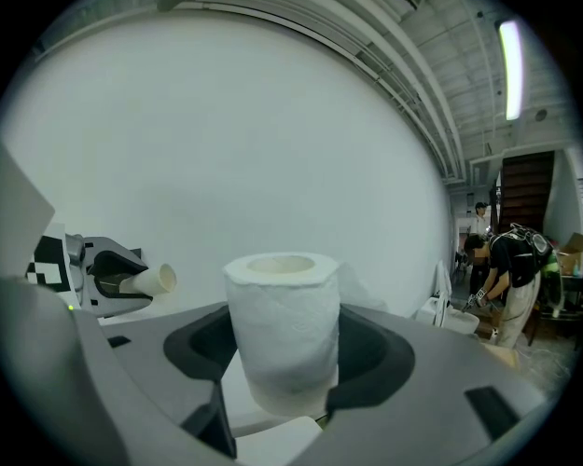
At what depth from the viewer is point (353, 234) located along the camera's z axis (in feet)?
1.779

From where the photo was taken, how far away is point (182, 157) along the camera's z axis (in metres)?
0.275

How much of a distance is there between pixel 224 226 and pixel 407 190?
1181 millimetres

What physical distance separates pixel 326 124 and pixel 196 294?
0.752m

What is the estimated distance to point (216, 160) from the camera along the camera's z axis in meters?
0.315

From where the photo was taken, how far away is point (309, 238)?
0.431 metres

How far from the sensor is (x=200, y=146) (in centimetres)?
29.4

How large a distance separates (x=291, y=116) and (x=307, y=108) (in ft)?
0.364

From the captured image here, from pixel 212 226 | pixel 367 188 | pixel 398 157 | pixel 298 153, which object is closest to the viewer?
pixel 212 226

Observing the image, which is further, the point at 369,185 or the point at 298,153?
the point at 369,185

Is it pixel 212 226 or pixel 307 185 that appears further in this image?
pixel 307 185

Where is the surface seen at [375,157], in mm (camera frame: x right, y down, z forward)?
(468, -423, 662)

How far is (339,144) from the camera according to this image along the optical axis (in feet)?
1.746

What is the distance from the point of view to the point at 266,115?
15.13 inches

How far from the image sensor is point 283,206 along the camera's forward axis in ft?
1.298

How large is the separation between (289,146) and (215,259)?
0.402 meters

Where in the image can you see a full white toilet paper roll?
(283,334)

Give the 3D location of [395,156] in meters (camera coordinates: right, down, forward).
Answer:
(0.754, -0.554, 0.806)
